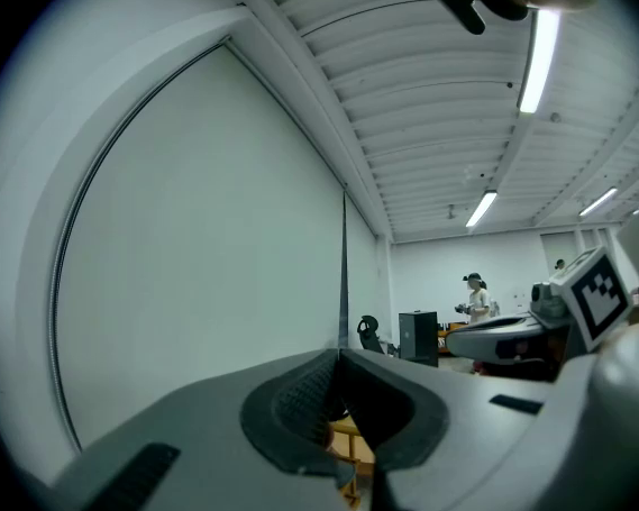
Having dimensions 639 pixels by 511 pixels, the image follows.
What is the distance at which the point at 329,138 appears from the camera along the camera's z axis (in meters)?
1.421

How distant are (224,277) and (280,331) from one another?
42.1cm

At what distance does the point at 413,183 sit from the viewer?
2255 mm

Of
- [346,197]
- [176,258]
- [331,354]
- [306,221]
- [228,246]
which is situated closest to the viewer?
[331,354]

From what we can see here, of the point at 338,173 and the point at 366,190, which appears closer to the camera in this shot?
the point at 338,173

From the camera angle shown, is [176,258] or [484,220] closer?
[176,258]

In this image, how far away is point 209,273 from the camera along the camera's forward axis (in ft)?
1.816

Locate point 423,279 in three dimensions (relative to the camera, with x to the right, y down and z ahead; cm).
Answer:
(240.1, 53.5, 344.0)

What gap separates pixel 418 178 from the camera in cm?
212.4

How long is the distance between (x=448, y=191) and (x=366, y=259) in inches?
71.88

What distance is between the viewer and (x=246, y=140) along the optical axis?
2.475 feet

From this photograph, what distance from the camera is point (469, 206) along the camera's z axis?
2.457 meters

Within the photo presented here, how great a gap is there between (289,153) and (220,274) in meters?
0.930

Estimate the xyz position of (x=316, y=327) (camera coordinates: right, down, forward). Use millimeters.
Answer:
(-29, 511, 1140)

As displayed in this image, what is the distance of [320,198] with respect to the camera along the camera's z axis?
1440 millimetres

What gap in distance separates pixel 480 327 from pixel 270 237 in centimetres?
86.7

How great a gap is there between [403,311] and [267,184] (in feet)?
12.309

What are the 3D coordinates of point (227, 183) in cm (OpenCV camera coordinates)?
(-39.4, -30.6, 65.4)

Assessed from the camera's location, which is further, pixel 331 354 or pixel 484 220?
pixel 484 220

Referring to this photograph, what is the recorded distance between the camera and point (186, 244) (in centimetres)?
49.2

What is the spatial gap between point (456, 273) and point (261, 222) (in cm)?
412.3

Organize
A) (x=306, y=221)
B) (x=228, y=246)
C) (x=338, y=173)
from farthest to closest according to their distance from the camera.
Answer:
(x=338, y=173) > (x=306, y=221) > (x=228, y=246)

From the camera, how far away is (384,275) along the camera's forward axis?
309.4 cm
